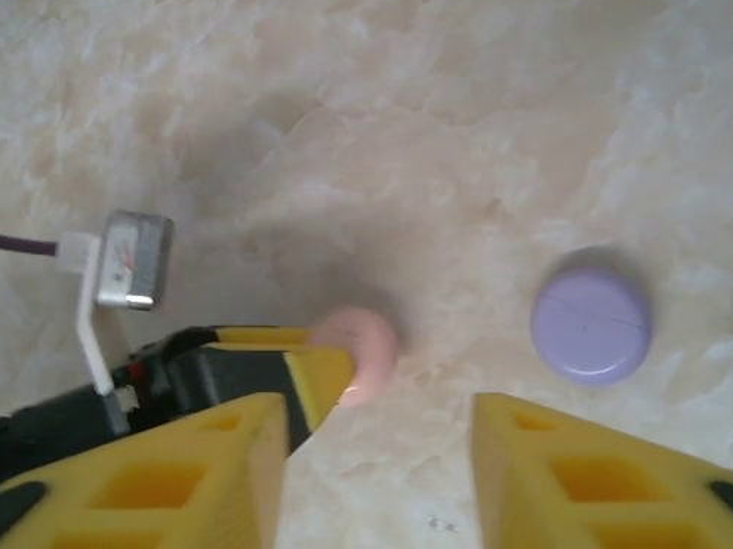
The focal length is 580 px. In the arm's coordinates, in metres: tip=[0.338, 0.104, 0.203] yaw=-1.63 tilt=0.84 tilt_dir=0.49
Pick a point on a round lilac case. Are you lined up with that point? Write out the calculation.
Round lilac case: pixel (591, 321)
Where the gripper would land if lowered vertically: (586, 370)
Error right in the picture ≈ 0.004 m
Error up in the picture ≈ 0.019 m
Picture right, in the arm's axes = (cos(yaw), sin(yaw)) = (cos(-1.63), sin(-1.63)) = (-0.059, -0.998)
Picture up, in the arm's axes = (-sin(yaw), cos(yaw)) = (0.998, -0.059)
Move = error right × picture right + error up × picture up = 0.004 × (-0.059, -0.998) + 0.019 × (0.998, -0.059) = (0.019, -0.005) m
New position = tip + move = (0.338, 0.104) + (0.019, -0.005) = (0.357, 0.099) m
Distance to move = √(0.019² + (-0.005)²) = 0.01965 m
Lined up (within 0.02 m)? 0.01965 < 0.02, so yes
